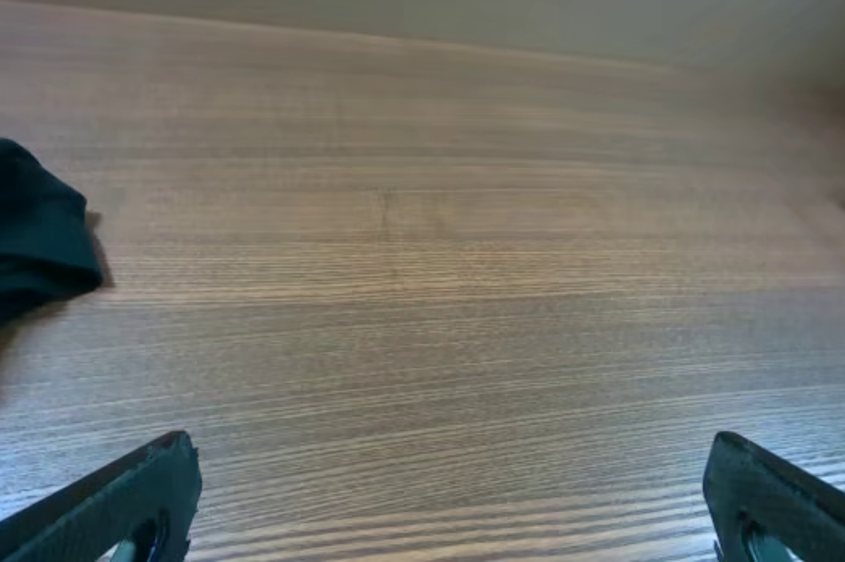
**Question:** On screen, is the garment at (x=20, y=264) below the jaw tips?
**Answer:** No

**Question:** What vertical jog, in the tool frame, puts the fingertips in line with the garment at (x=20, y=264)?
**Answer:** Down by 3.2 centimetres

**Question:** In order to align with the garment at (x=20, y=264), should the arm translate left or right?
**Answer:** Left

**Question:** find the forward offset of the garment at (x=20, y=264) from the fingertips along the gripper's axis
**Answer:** 15.0 centimetres

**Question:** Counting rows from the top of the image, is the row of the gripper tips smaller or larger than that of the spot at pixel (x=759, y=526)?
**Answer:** Smaller

